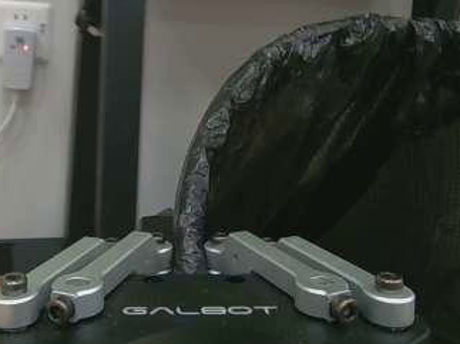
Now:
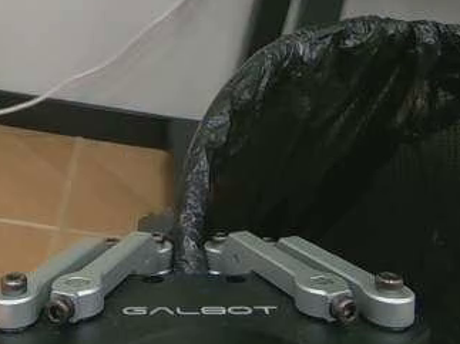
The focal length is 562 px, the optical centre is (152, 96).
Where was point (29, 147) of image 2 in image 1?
out of view
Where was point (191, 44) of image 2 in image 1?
[23, 164]
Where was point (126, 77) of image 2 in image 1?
out of view
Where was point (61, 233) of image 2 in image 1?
out of view
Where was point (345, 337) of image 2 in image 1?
on the gripper
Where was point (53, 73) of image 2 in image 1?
out of view
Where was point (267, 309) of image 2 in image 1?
on the gripper
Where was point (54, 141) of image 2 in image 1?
out of view
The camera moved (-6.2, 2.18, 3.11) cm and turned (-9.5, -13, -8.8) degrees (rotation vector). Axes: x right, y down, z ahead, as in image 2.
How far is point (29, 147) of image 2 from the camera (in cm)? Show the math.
Match in image 1: out of view, so can't triangulate
Estimated depth ~ 88.3 cm
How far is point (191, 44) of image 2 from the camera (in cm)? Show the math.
Match in image 1: (23, 164)
Lens distortion: small
With the camera's turn undone = (23, 164) rotated by (9.5, 13, 8.8) degrees = (151, 60)
Parallax in x = 151 - 191 = -40 px
Pixels from centre = 151 - 152 = -1 px
Depth = (focal length * move right - pixels from centre * move ahead) / parallax = (562 * (-6.2) - (-1) * 3.11) / (-40) = (-3484.4 - (-3.11)) / (-40) = -3481.29 / (-40) = 87.0 cm
